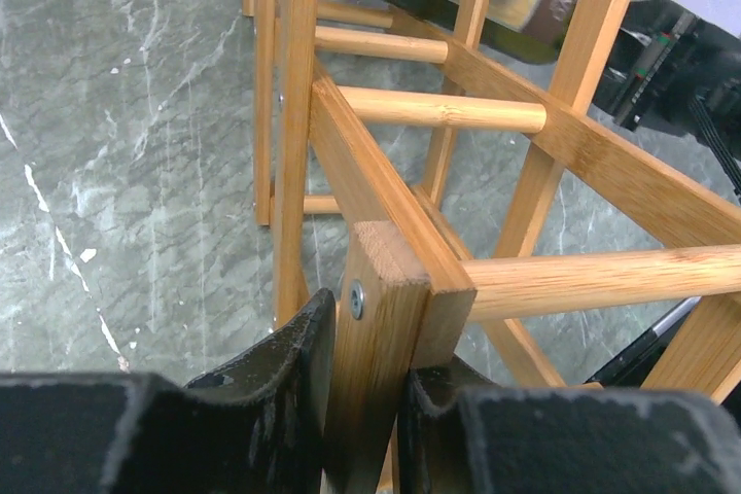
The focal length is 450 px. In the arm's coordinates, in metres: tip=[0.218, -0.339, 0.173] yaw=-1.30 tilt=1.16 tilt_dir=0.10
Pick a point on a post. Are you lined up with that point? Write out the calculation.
Post: pixel (383, 310)
Spot straight below the gripper: (362, 301)
Gap right in the image: about -0.022 m (measured in the arm's xy plane; from this camera angle, the point appears right of the landing spot)
Gap up in the image: about -0.012 m
Image right, in the arm's axes = (cos(yaw), sin(yaw)) = (cos(-1.30), sin(-1.30)) = (0.267, -0.964)
Image up, in the arm's axes = (-sin(yaw), cos(yaw)) = (0.964, 0.267)
Move = gap right * image right + gap up * image up = -0.022 * (0.267, -0.964) + (-0.012) * (0.964, 0.267) = (-0.017, 0.018) m
Target = tip + move = (0.218, -0.339) + (-0.017, 0.018) = (0.201, -0.321) m
Length of the move = sqrt((-0.017)^2 + 0.018^2) = 0.025 m
Lined up (within 0.02 m)? 0.025 >= 0.02, so no
